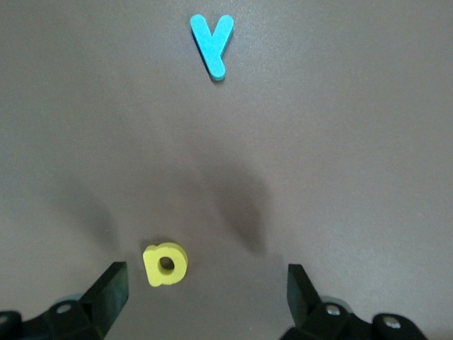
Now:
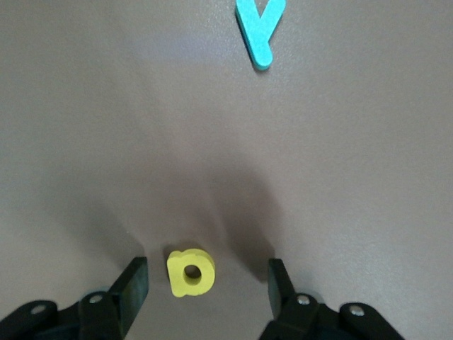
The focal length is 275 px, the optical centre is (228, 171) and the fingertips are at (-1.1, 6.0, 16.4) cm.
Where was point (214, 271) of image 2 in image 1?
[186, 262]
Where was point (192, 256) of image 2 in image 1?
[165, 249]
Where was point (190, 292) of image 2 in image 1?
[165, 281]
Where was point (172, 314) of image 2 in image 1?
[150, 303]
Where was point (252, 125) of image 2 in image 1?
[214, 130]
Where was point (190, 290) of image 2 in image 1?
[165, 279]
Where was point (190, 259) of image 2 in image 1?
[163, 252]
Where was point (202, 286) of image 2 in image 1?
[176, 275]
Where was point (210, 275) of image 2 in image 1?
[182, 265]
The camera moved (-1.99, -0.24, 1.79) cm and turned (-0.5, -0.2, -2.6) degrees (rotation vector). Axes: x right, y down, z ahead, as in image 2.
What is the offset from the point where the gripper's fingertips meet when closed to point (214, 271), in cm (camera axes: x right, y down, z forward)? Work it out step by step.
Match in image 1: (186, 262)
Lens distortion: small
With the camera's turn undone = (186, 262) rotated by (0.5, 0.2, 2.6) degrees = (183, 257)
Parallax in x = 183 − 214 = -31 px
Pixels from centre = 183 − 228 = -45 px
Depth = (focal length × move right − pixels from centre × move ahead) / parallax = (275 × (-1.99) − (-45) × 1.79) / (-31) = (-547.25 − (-80.55)) / (-31) = -466.7 / (-31) = 15.1 cm
Right of the camera = (x − centre x) × depth / focal length = (214 − 228) × 15.1 / 275 = -0.8 cm
Down from the camera = (y − centre y) × depth / focal length = (271 − 171) × 15.1 / 275 = 5.5 cm
From the fingertips = (right, down, depth) − fingertips = (-0.8, 5.5, 15.1) − (-1.1, 6.0, 16.4) = (0.3, -0.5, -1.3) cm
Would the fingertips close on that exact spot? yes
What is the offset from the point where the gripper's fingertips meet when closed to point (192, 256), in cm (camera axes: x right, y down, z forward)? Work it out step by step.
Match in image 1: (165, 249)
Lens distortion: small
With the camera's turn undone = (165, 249) rotated by (0.5, 0.2, 2.6) degrees = (163, 243)
Parallax in x = 163 − 192 = -29 px
Pixels from centre = 163 − 228 = -65 px
Depth = (focal length × move right − pixels from centre × move ahead) / parallax = (275 × (-1.99) − (-65) × 1.79) / (-29) = (-547.25 − (-116.35)) / (-29) = -430.9 / (-29) = 14.9 cm
Right of the camera = (x − centre x) × depth / focal length = (192 − 228) × 14.9 / 275 = -2.0 cm
Down from the camera = (y − centre y) × depth / focal length = (256 − 171) × 14.9 / 275 = 4.6 cm
From the fingertips = (right, down, depth) − fingertips = (-2.0, 4.6, 14.9) − (-1.1, 6.0, 16.4) = (-0.9, -1.4, -1.5) cm
Would the fingertips close on that exact spot? maybe
